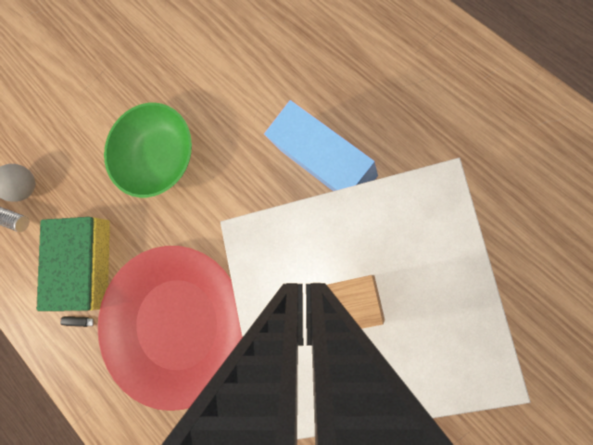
> Which is nearer to us in this shot, the sponge at (72, 263) or the block at (320, 149)?
The block.
> Quick one: the plug at (77, 321) or the box at (413, 279), which is farther out from the camera?
The plug.
> Can you tell me whether the spot at pixel (516, 261) or the ball at (16, 183) is closer to the camera?
The spot at pixel (516, 261).
> need distance the plate at (168, 325) to the block at (320, 149)
0.240 m.
> i need the depth for the bowl at (147, 149)
0.497 m.
> How far away from the viewer does the spot at pixel (177, 325) sit?
0.466 m.
> Which is closer to the camera if you compare the spot at pixel (299, 365) and the plate at (168, 325)?
The spot at pixel (299, 365).
> How far is the spot at pixel (145, 299) from me, looking through this camera?
0.477 m.
